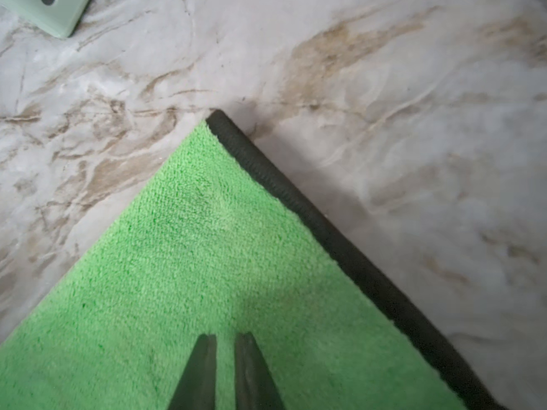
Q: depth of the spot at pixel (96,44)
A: 14.8 centimeters
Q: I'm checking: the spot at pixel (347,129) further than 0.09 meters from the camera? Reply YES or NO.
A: YES
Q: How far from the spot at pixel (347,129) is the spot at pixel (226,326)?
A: 8.5 centimeters
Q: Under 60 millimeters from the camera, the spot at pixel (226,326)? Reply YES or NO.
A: NO
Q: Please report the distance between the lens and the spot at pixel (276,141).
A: 12.3 centimeters
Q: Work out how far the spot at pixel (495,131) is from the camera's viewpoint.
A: 11.0 centimeters
